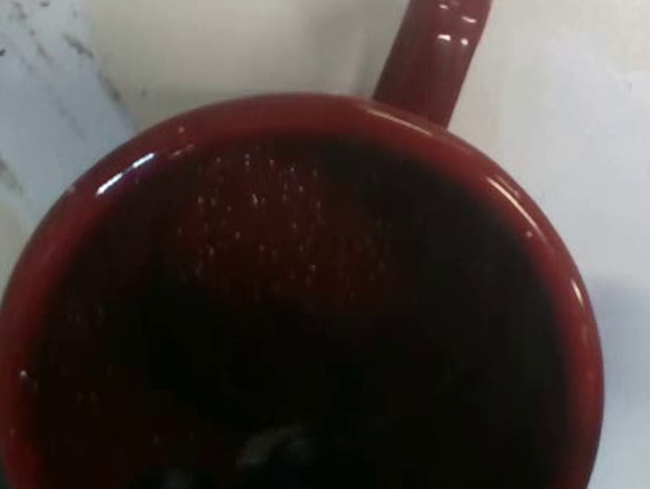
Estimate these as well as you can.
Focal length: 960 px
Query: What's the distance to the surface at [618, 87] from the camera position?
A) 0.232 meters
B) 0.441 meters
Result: A
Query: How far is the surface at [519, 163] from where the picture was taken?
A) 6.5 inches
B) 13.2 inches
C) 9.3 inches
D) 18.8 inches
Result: C
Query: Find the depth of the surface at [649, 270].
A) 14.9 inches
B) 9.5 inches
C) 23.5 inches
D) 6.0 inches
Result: B
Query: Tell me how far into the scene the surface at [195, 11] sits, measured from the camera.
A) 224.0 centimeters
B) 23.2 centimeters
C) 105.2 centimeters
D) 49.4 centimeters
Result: B
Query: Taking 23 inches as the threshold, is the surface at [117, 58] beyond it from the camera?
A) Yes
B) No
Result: B
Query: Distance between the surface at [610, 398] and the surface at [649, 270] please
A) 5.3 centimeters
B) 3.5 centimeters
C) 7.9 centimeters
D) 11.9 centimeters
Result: B
